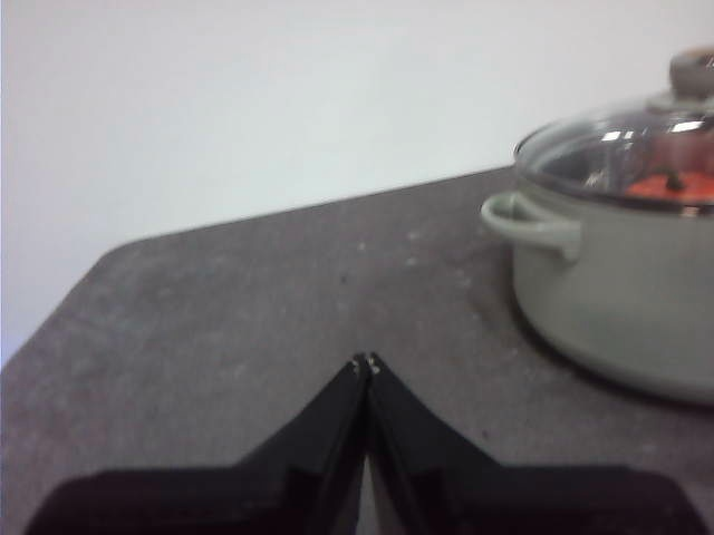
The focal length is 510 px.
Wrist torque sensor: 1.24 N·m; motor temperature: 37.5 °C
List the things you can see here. A pot with a clear lid, something reddish-orange inside it, a dark grey surface, a pale wall and a black gripper.
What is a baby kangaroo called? A joey
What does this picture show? A pale pot with a glass lid sits on the right of a dark grey surface, with a black gripper at the bottom of the view.
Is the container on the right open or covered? Covered
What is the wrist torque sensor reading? The wrist torque sensor reads 1.24 N·m.
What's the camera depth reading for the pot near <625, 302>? 284 mm.
